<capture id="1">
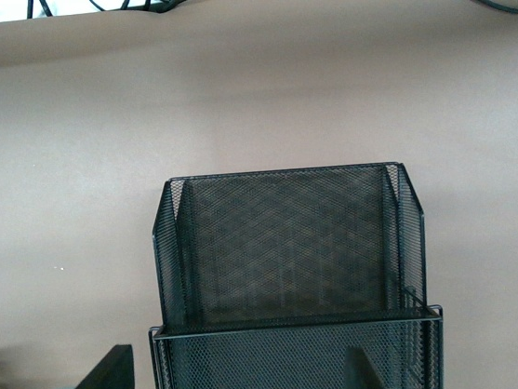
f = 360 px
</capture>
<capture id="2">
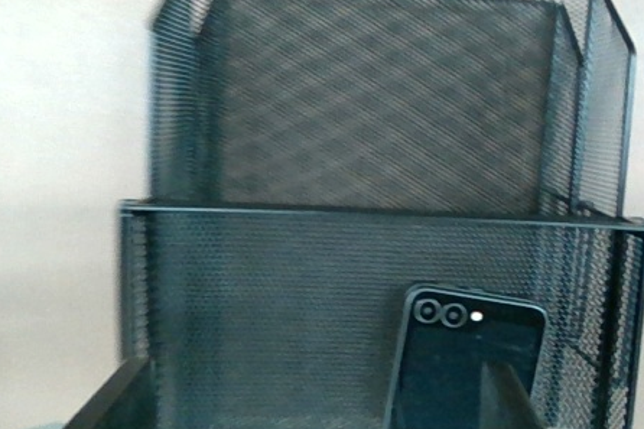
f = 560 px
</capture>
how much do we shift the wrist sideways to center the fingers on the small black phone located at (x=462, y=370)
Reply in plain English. 0.063 m to the right or so.
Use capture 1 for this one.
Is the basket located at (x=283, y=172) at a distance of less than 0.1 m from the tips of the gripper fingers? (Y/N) N
